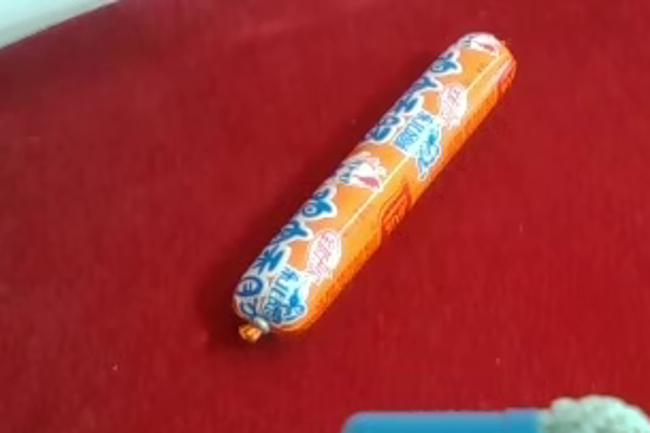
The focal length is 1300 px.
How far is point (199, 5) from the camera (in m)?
0.483
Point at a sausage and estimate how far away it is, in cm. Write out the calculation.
Pixel: (380, 186)
Edge pixels: (341, 163), (402, 216)
Apparent size = sqrt((402 - 341)^2 + (216 - 163)^2) = 81 px
Actual size ≈ 2.9 cm
Distance = focal length * actual size / apparent size = 1300 * 2.9 / 81 = 46.5 cm
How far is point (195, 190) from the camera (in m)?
0.448
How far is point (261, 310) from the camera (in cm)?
41.8
